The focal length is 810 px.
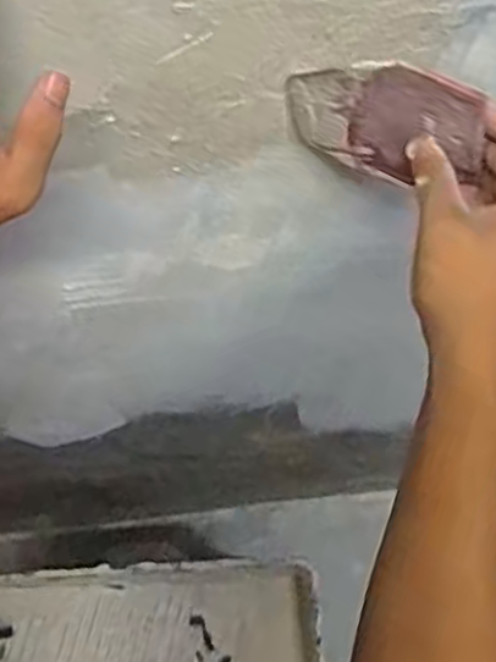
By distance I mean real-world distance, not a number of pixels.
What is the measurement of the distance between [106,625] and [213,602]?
0.108 metres

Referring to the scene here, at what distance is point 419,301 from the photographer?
395mm

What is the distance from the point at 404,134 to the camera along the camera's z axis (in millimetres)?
409

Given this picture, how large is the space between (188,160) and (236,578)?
52.5 centimetres

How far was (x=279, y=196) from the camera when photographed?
20.46 inches

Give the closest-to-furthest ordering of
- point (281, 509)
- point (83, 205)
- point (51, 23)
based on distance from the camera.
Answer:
point (51, 23), point (83, 205), point (281, 509)

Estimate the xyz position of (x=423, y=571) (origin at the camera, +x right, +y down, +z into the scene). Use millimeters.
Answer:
(81, 110, 382)

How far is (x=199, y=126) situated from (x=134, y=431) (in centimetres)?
53.4

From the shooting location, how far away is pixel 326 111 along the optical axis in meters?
0.419

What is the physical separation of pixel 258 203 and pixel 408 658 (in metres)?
0.285

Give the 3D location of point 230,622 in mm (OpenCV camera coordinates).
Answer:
(-18, 296, 858)

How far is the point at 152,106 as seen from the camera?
0.423 meters

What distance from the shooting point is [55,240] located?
1.796 feet

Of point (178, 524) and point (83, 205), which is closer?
point (83, 205)

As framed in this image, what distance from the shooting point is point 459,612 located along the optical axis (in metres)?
0.373

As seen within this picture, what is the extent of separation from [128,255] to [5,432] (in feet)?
1.250

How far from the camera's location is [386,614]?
0.389 metres

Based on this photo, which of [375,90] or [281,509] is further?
[281,509]

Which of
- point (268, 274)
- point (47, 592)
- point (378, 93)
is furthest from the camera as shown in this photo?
point (47, 592)

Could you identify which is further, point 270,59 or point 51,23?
point 270,59

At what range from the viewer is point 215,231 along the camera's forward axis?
1.815 feet

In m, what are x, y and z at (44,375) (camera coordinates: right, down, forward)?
(-0.188, 0.040, 0.757)

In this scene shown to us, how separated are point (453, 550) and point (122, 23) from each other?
0.285m
